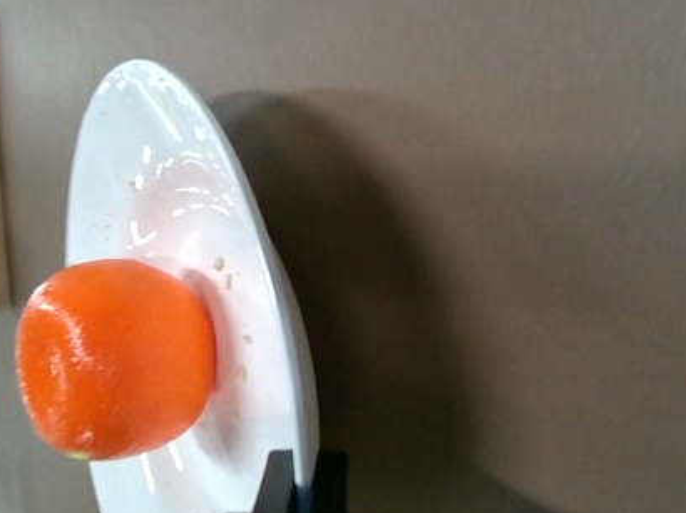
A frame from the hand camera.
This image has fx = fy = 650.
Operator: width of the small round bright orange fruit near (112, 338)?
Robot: 6.6 cm
